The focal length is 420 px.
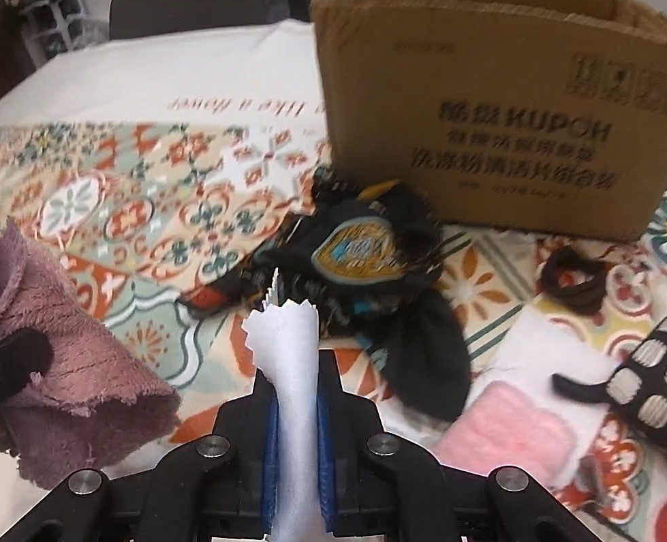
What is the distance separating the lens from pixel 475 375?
0.216 m

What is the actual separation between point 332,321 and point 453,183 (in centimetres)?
11.3

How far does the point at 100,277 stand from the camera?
0.290 m

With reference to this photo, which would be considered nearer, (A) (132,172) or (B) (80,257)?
(B) (80,257)

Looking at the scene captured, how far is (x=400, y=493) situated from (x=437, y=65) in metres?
0.194

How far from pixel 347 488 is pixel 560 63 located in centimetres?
20.8

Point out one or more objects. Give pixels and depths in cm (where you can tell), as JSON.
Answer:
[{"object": "black patterned cloth", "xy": [370, 261], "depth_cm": 20.2}, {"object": "open cardboard box", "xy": [505, 103], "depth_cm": 19.9}, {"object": "dark hair tie", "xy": [570, 277]}, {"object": "pink cloth", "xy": [505, 431], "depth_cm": 15.6}, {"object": "white cloth", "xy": [291, 397]}, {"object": "patterned tablecloth", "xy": [151, 207], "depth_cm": 33.2}]

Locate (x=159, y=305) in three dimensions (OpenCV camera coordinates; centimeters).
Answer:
(-11.8, 2.4, 26.8)

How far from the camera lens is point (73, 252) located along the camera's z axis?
12.25 inches

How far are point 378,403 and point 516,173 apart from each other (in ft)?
0.508

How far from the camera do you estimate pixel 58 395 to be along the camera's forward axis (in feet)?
0.364

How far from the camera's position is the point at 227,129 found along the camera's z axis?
0.394 meters

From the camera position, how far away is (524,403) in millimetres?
163

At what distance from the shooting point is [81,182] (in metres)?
0.376

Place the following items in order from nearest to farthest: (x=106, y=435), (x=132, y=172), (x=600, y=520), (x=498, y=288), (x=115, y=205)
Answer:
1. (x=106, y=435)
2. (x=600, y=520)
3. (x=498, y=288)
4. (x=115, y=205)
5. (x=132, y=172)

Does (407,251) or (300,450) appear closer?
(300,450)

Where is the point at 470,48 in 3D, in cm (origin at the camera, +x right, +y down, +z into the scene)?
(7.0, -10.9, 17.9)

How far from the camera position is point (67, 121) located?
48.5 cm
